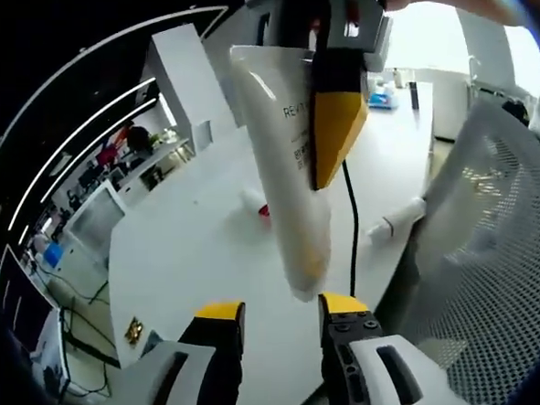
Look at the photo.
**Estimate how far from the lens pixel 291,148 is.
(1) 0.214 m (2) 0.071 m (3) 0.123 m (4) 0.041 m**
(2)

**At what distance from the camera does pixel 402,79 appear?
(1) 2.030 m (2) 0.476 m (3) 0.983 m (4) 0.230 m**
(3)

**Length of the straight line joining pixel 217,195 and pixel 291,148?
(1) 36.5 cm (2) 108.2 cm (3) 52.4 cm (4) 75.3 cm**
(3)

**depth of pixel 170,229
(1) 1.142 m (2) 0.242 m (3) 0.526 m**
(3)

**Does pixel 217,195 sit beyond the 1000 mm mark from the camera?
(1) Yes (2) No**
(2)

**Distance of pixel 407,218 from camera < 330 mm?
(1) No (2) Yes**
(2)

